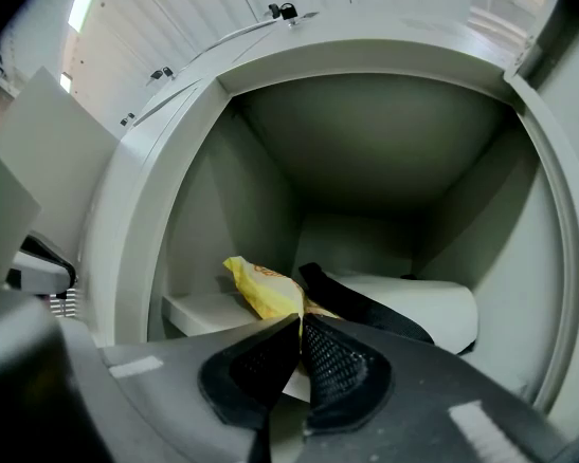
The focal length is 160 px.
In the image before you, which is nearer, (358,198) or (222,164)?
(222,164)

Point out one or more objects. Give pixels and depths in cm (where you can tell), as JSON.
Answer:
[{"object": "black strap", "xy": [348, 296]}, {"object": "yellow packet", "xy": [260, 284], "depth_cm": 13.4}, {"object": "shelf", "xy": [197, 312], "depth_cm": 12.3}]

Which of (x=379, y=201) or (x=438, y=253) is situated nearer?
(x=438, y=253)

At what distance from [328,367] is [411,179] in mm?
265

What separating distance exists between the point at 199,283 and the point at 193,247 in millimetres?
46

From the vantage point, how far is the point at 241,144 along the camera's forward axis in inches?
8.20

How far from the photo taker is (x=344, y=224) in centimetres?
43.5

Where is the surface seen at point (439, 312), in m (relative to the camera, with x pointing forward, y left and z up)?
(0.105, -0.143, -0.078)

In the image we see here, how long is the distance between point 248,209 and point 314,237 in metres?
0.255

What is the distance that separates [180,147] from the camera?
106mm

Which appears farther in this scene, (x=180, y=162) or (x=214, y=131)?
(x=214, y=131)

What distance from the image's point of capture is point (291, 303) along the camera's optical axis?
118 mm

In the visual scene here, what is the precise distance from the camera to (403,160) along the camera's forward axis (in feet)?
0.561

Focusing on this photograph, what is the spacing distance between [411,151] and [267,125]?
0.627ft

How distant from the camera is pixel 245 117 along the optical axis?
0.646 ft

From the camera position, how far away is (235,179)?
0.213 m

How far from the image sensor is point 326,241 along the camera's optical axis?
44.2cm

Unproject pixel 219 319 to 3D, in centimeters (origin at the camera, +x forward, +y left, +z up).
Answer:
(13.1, 6.6, -8.0)
